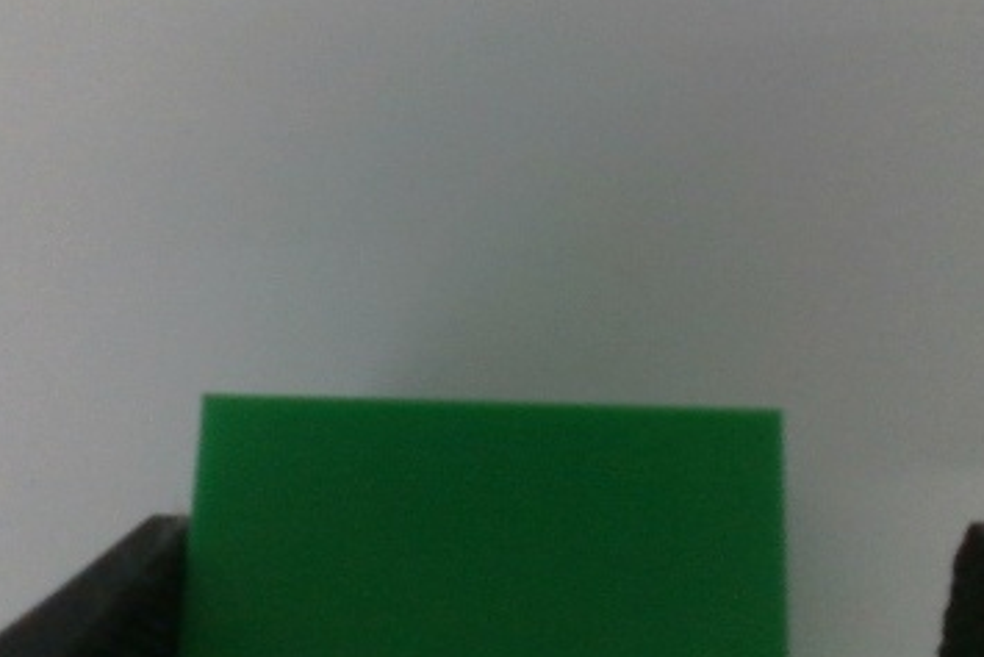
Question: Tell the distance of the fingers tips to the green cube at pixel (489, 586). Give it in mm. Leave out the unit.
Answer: 14

